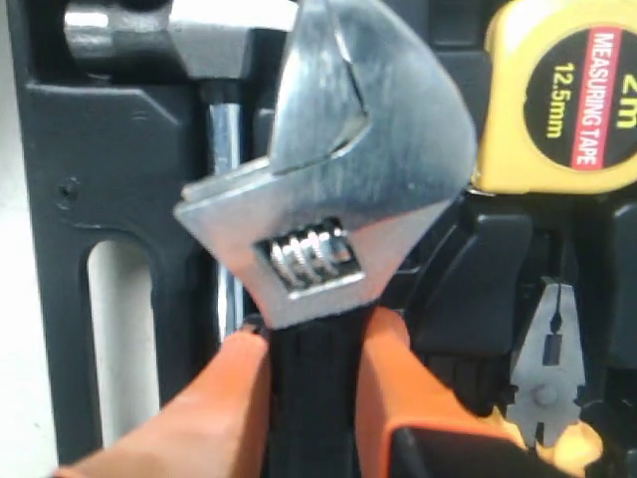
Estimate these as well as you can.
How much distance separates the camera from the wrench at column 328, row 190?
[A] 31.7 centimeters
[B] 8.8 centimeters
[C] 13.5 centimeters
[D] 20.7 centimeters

[B]

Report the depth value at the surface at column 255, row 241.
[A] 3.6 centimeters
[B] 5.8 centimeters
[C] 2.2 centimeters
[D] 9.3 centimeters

[D]

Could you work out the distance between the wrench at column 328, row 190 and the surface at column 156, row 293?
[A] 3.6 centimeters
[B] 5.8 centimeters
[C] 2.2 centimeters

[B]

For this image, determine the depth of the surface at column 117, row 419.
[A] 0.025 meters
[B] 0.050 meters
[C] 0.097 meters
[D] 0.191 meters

[D]

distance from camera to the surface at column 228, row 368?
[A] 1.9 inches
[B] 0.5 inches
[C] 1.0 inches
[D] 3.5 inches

[D]

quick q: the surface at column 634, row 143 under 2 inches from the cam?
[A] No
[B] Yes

[A]

